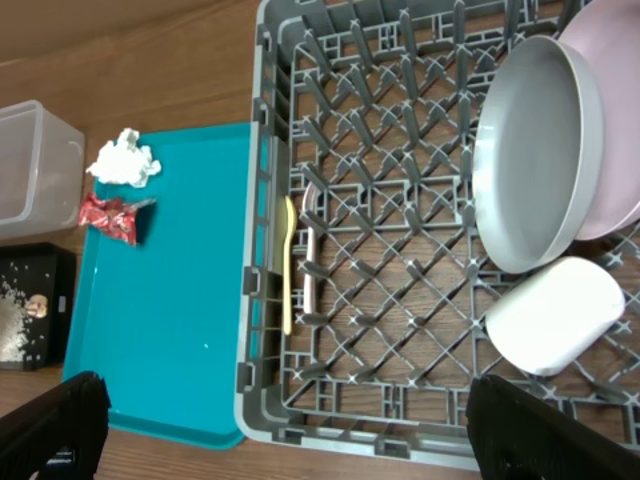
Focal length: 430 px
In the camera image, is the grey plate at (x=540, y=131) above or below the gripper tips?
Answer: Above.
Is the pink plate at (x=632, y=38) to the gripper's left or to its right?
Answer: Right.
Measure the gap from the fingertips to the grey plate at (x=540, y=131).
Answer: 35.0 centimeters.
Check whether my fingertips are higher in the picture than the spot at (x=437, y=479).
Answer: Yes.
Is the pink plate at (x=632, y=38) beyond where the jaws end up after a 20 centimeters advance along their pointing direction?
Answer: Yes.
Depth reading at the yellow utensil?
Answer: 50.8 centimeters.
